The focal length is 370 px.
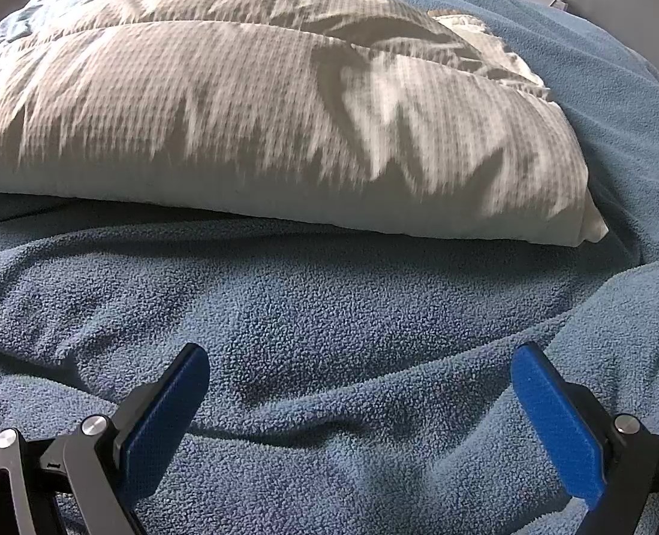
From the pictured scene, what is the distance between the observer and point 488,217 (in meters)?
0.180

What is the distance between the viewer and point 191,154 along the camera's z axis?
0.172 metres

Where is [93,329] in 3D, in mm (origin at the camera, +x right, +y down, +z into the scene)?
(-127, 34, 167)

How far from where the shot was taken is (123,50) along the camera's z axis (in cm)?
18.1

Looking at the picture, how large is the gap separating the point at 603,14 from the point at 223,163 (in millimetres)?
1842

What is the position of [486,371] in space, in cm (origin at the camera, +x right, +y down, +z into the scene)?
(7.5, 5.2, 16.3)

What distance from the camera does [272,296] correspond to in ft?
0.603

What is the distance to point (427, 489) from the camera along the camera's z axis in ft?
0.424

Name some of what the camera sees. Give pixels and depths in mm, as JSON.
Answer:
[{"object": "blanket", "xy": [365, 323], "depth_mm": 179}, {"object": "quilt", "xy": [244, 107], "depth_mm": 172}]

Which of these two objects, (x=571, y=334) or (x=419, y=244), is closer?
(x=571, y=334)

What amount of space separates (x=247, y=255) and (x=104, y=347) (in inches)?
3.71

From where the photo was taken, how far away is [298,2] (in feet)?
0.690

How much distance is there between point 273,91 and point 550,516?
239 millimetres

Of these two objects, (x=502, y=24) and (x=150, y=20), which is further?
(x=502, y=24)

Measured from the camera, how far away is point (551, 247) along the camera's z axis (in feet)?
0.685

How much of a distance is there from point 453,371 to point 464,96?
152 mm

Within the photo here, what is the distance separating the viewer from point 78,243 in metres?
0.190
